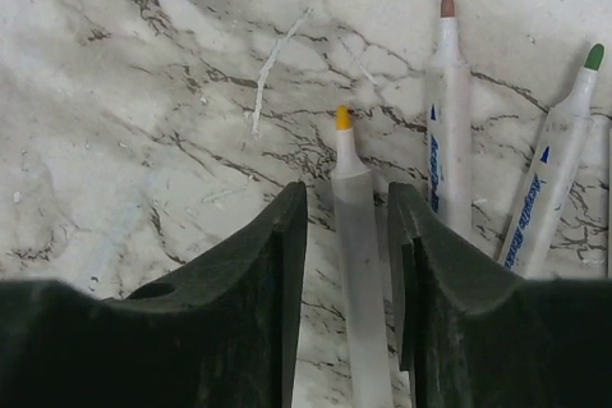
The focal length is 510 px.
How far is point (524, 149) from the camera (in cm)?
15.1
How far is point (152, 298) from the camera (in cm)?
6.9
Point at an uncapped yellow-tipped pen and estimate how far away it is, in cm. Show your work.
Location: (358, 256)
Opposite edges: (340, 272), (380, 269)
Apparent size = √((380 - 340)² + (272 - 269)²) = 40 px
Actual size ≈ 1.2 cm
Distance = focal length × actual size / apparent size = 510 × 1.2 / 40 = 15.3 cm
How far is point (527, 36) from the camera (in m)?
0.145
